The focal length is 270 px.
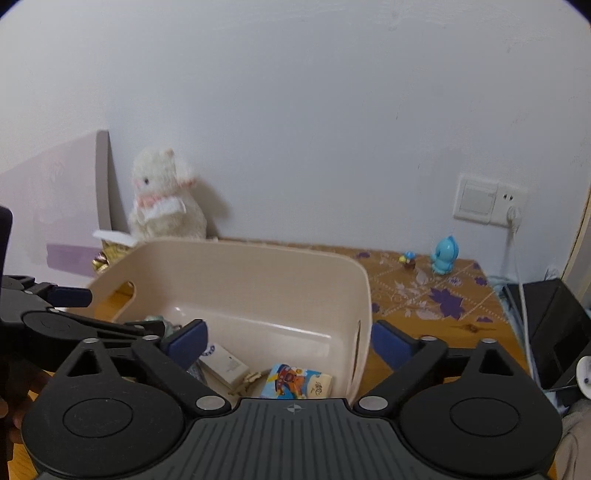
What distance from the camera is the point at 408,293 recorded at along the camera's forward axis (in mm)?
426

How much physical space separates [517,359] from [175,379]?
0.426 meters

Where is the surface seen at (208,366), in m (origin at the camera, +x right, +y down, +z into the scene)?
(-0.101, 0.126, 0.294)

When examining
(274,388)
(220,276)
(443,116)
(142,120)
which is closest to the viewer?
(274,388)

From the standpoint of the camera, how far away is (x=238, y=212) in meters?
0.575

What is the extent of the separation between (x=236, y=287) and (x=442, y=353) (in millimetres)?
304

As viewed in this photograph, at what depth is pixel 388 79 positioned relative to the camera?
1.261 ft

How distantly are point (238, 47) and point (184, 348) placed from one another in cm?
52.0

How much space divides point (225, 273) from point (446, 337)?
318 mm

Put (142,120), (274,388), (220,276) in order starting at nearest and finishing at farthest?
1. (274,388)
2. (220,276)
3. (142,120)

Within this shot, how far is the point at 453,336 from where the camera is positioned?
0.337 meters

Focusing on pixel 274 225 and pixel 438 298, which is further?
pixel 274 225

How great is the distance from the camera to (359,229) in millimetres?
542

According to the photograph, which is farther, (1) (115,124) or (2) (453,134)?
(1) (115,124)

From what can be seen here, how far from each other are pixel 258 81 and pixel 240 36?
0.342ft

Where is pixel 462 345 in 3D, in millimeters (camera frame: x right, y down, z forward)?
(234, 120, 320)

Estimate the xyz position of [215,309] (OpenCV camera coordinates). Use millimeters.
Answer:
(-115, 74, 384)

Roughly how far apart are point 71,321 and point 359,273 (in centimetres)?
25.2

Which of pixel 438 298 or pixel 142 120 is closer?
pixel 438 298

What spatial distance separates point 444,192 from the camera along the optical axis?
1.528ft

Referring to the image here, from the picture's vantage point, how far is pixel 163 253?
351 mm

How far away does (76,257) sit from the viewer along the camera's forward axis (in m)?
0.609

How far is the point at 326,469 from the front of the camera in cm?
3.8
